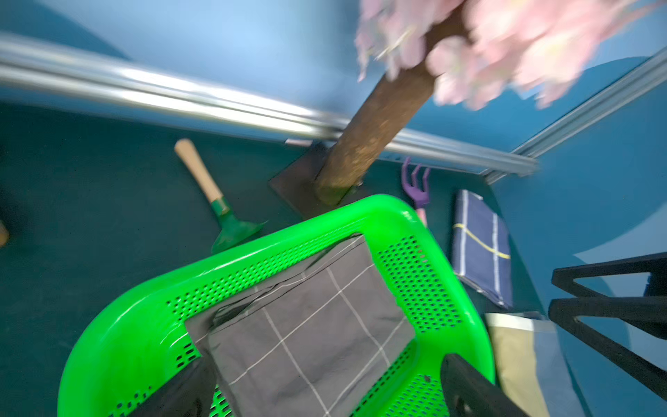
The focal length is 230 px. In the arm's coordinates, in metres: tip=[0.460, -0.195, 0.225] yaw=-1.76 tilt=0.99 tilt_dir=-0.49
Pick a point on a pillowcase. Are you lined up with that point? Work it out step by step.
Pillowcase: at (306, 336)
Going straight down, the gripper lands at: (260, 339)
Offset right in the image ≈ 0.051 m
Offset up in the image ≈ 0.003 m
Image right, in the arm's axes = (cos(yaw), sin(yaw)) = (cos(-1.76), sin(-1.76)) = (-0.188, -0.982)
Image up, in the arm's axes = (-sin(yaw), cos(yaw)) = (0.982, -0.188)
Move = offset right × image right + offset up × image up = 0.051 × (-0.188, -0.982) + 0.003 × (0.982, -0.188) = (-0.007, -0.051) m
New position = tip + move = (0.460, -0.195) + (-0.007, -0.051) = (0.453, -0.246) m
Distance to move = √((-0.007)² + (-0.051)²) = 0.051 m
Lined up (within 0.02 m)? 0.051 ≥ 0.02, so no
